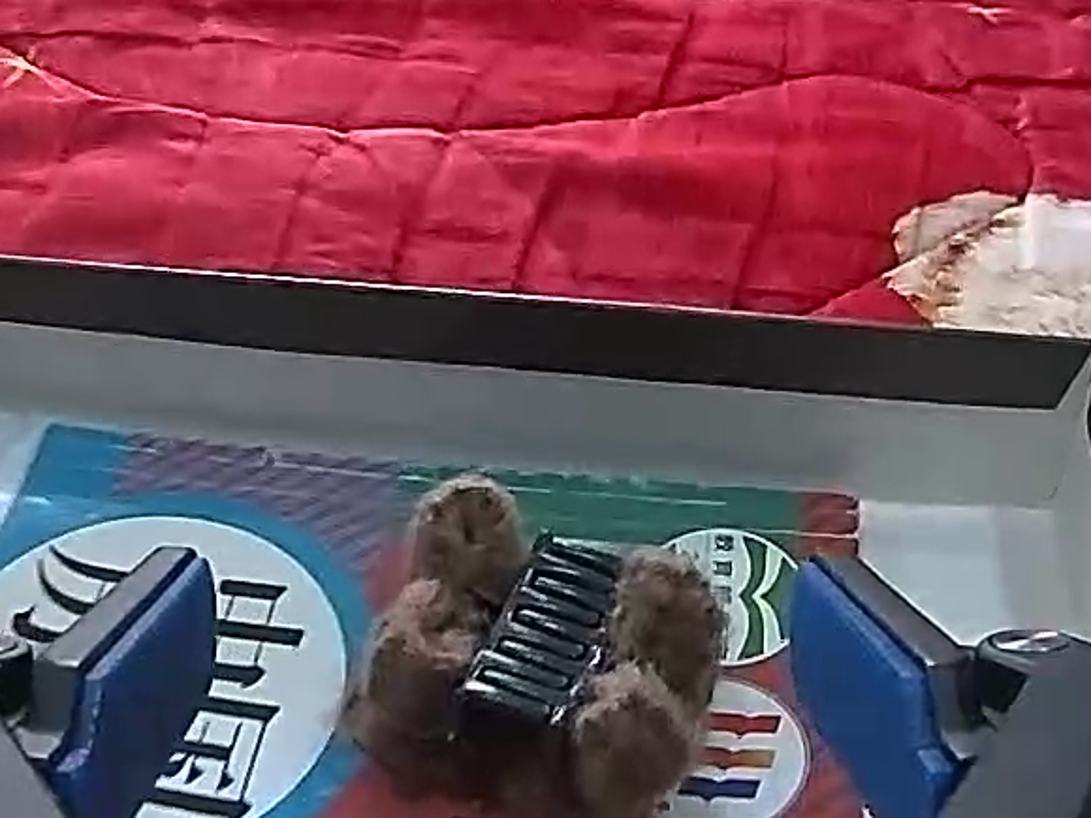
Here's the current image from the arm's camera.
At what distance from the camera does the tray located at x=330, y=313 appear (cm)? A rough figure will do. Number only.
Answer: 26
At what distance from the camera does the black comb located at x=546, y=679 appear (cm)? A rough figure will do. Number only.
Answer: 19
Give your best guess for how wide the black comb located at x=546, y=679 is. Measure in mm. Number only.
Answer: 17
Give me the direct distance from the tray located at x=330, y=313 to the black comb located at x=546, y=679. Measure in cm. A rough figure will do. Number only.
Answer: 9
